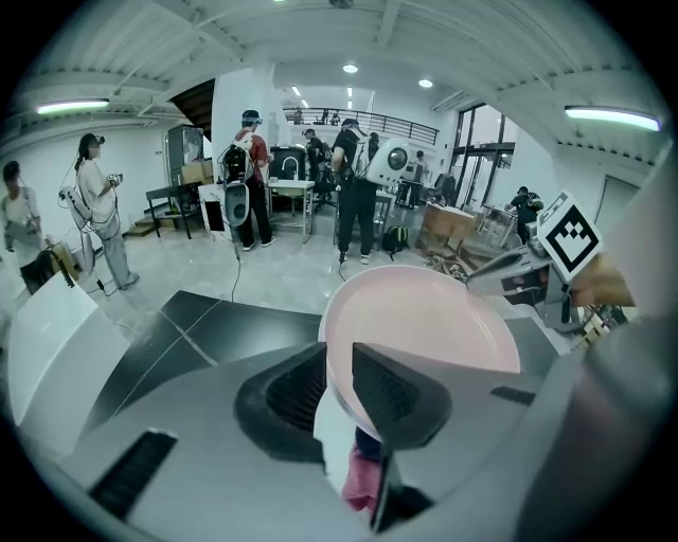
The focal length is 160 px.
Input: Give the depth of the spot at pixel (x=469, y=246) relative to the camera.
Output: Approx. 2.412 meters
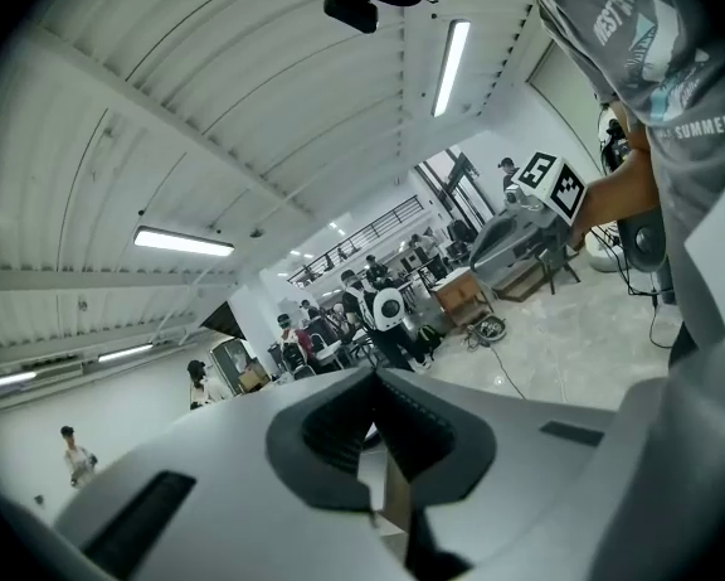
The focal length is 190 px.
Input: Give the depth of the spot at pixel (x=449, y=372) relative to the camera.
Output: Approx. 1.897 meters
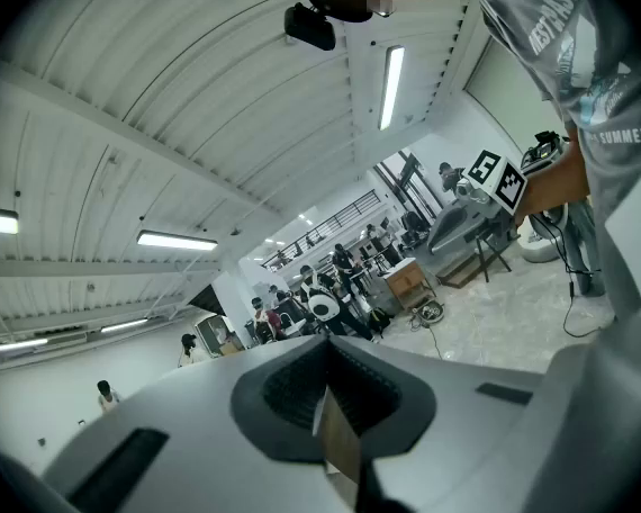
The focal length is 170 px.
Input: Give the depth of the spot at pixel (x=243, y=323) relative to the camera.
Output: Approx. 3.619 meters
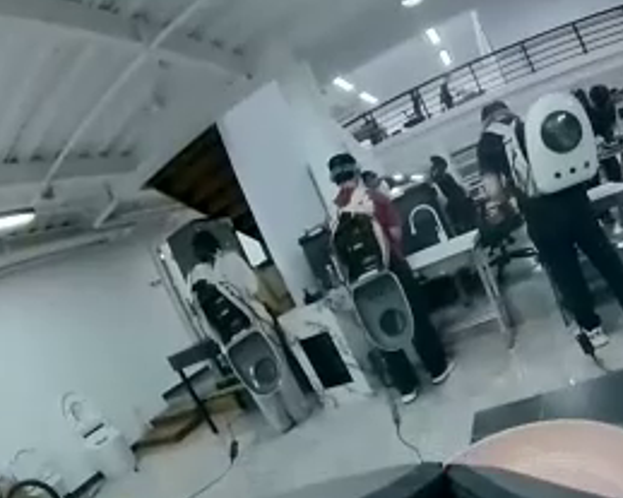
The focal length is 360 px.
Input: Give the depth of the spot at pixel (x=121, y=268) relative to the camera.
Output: Approx. 4.919 meters
